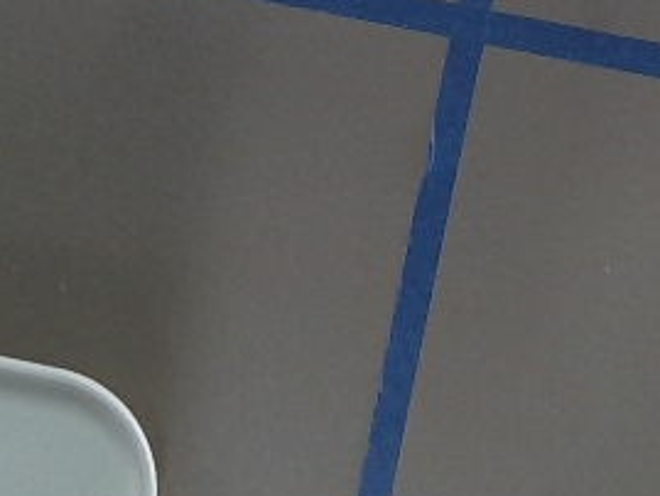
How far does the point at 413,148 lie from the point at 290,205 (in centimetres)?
4.0

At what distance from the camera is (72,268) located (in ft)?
1.082

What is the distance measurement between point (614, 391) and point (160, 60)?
0.165m

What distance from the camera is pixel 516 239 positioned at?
33.5 centimetres

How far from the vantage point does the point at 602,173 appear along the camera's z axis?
335mm

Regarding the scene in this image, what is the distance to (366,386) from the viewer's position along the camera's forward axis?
33.6 centimetres

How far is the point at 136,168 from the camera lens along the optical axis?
1.080ft

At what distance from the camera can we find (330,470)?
0.337m

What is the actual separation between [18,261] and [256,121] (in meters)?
0.081

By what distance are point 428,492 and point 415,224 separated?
0.260 feet

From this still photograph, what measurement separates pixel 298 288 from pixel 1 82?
10.6cm

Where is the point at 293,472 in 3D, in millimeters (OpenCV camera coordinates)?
(-11, 66, 336)

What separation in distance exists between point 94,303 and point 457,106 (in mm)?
121

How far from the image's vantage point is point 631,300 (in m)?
0.338

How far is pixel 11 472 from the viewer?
0.328 meters

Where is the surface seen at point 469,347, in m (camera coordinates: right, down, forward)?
(0.041, 0.029, 0.337)

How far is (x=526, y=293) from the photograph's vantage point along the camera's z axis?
1.104 feet

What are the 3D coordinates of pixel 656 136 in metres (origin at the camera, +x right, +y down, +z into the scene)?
(0.096, -0.033, 0.336)
